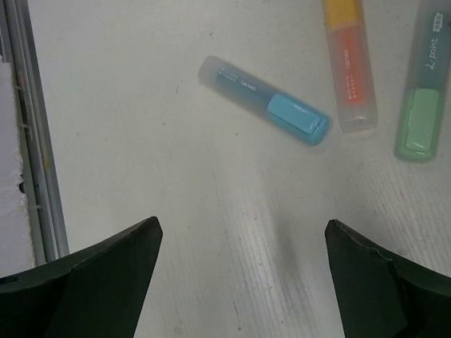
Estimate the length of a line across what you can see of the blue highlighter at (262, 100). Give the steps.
True size ~ 2.4 cm
Endpoints: (256, 113), (271, 86)
Size in the image = sqrt((271 - 256)**2 + (113 - 86)**2) = 31 px
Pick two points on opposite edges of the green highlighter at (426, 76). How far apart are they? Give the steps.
True size ~ 2.5 cm
Endpoints: (409, 74), (446, 80)
Size in the image = sqrt((446 - 409)**2 + (80 - 74)**2) = 37 px
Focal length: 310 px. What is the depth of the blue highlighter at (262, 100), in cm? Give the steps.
Distance = focal length * true size / size in the image = 310 * 2.4 / 31 = 24.0 cm
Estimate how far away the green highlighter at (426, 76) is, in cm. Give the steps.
Distance = focal length * true size / size in the image = 310 * 2.5 / 37 = 20.9 cm
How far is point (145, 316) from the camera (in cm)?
26.8
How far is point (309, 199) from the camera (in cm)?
23.3
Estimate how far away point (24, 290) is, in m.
0.07
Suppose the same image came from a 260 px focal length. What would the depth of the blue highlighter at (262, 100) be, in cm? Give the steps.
Distance = focal length * true size / size in the image = 260 * 2.4 / 31 = 20.1 cm
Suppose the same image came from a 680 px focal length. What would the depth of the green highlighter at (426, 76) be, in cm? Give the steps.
Distance = focal length * true size / size in the image = 680 * 2.5 / 37 = 45.9 cm
